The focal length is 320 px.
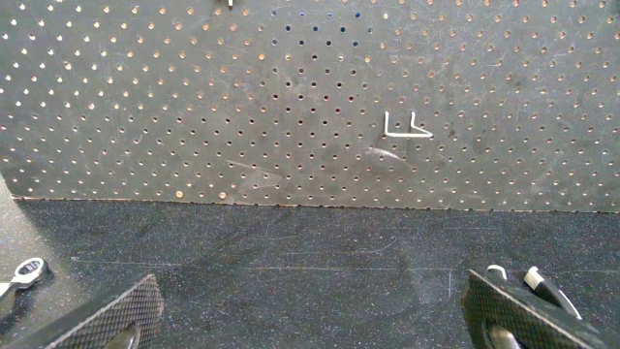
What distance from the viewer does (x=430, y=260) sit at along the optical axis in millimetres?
307

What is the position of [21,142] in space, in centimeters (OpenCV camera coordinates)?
(-31.6, -3.8, 34.9)

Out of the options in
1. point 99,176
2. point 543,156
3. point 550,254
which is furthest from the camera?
point 99,176

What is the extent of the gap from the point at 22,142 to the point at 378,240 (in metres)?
0.408

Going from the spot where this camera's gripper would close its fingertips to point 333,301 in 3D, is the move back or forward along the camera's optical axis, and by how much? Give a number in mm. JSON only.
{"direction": "forward", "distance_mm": 170}

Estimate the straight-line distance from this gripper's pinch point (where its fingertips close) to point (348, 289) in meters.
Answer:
0.195

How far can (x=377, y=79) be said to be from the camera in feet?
1.029

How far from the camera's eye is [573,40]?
0.963 ft

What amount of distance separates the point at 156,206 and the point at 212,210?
0.070 m

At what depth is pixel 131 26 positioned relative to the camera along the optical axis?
11.62 inches

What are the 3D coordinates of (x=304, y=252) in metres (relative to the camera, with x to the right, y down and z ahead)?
(0.001, 0.077, 0.315)

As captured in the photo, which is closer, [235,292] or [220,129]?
[235,292]

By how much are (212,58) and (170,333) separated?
0.807 feet

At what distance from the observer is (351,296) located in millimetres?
271

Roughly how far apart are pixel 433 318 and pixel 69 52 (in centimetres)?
41.4

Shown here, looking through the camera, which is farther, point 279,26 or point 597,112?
point 597,112

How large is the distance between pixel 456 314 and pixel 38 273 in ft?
1.195

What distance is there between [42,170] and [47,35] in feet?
0.514

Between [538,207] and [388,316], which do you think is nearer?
[388,316]

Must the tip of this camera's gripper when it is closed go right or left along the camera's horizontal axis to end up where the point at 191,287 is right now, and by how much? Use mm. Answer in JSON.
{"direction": "left", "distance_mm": 99}

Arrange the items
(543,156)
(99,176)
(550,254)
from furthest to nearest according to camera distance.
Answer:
(99,176)
(543,156)
(550,254)

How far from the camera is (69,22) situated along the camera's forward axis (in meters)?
0.295

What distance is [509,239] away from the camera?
0.332 metres

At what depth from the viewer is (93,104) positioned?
329mm

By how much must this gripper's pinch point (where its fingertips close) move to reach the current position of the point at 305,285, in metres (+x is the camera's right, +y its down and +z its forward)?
(0.002, 0.062, 0.184)

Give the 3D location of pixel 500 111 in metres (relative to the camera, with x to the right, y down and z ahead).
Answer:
(0.205, -0.066, 0.324)

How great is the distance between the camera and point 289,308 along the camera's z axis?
259 millimetres
